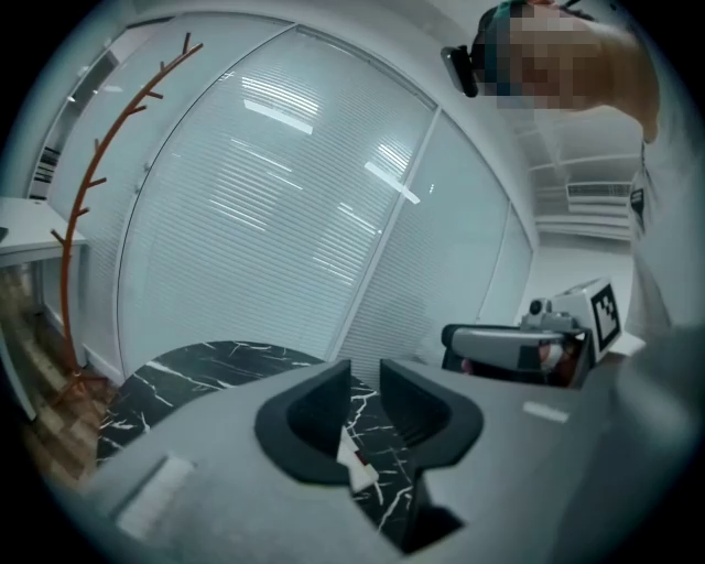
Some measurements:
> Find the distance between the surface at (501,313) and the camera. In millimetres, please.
1516 millimetres
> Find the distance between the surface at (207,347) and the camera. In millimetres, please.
452 millimetres
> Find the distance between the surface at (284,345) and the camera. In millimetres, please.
718 millimetres
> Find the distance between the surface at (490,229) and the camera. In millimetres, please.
1148 millimetres
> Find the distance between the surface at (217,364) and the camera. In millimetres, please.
417 millimetres
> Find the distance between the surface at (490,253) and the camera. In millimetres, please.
1200 millimetres
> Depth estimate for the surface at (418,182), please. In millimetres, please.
806 millimetres
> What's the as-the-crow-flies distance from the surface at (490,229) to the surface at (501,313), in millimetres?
1029 millimetres
